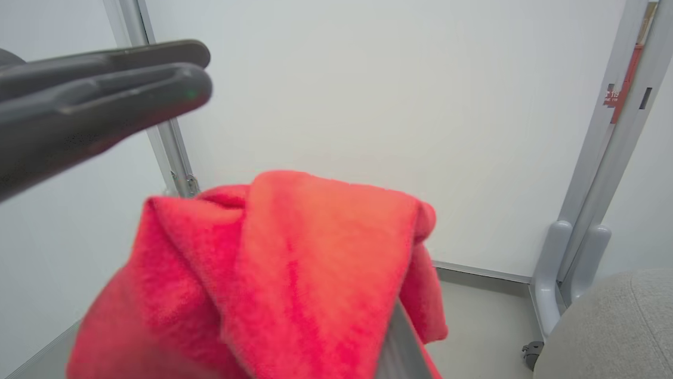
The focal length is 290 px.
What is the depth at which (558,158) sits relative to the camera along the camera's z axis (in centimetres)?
54.6

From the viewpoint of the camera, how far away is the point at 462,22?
509 mm

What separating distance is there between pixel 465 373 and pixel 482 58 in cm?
58.8

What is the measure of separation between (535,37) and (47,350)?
1088 millimetres

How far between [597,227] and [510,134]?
254mm

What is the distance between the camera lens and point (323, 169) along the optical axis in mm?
726

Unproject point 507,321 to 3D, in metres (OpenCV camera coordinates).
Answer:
(0.383, 0.296, 0.646)

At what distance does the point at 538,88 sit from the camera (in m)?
0.512

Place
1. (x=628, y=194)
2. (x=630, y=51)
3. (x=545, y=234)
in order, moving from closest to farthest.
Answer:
(x=630, y=51) → (x=628, y=194) → (x=545, y=234)

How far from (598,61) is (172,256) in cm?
65.2

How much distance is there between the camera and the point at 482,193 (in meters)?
0.622

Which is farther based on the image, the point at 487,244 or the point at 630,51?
the point at 487,244

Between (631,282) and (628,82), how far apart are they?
0.342 m

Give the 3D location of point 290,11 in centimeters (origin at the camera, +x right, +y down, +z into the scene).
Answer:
(-9.3, -36.2, 59.3)

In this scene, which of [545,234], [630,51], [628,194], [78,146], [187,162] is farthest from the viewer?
[187,162]

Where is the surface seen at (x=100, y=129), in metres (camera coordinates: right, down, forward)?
(-0.059, -0.015, 0.070)

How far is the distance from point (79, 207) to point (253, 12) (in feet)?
1.800

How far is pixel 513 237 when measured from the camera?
637mm

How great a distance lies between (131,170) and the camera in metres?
0.678

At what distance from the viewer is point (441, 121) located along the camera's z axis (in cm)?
58.9

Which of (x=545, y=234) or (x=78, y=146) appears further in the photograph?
(x=545, y=234)

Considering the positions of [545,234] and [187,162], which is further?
[187,162]

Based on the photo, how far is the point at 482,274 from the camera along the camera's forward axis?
0.702 metres
